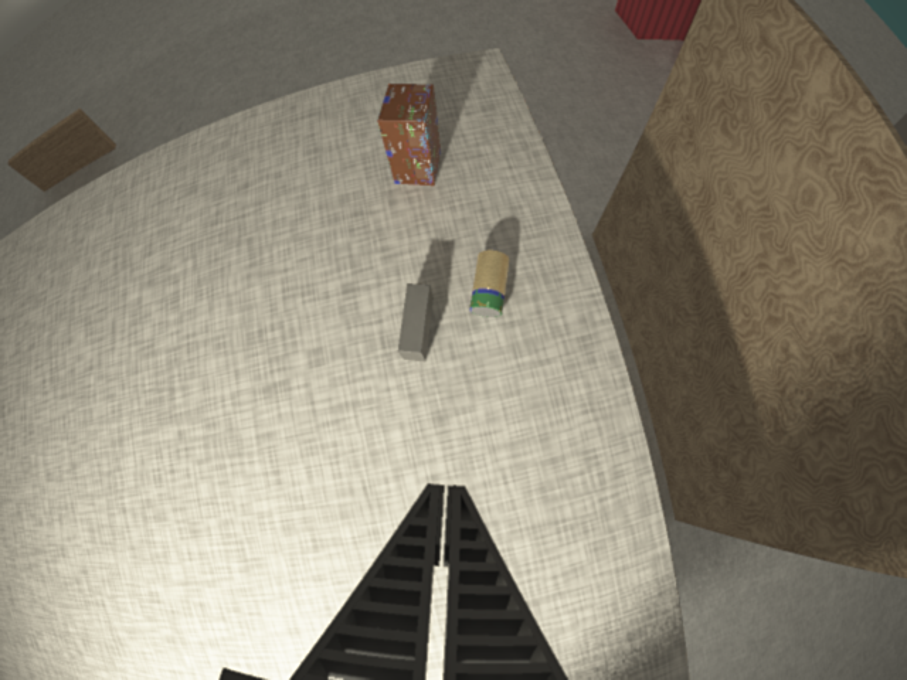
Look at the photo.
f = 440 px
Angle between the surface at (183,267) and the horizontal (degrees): 0°
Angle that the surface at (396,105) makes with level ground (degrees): 0°
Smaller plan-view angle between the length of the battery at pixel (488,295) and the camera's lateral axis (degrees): 81°
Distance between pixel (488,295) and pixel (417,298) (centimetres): 6.8 cm
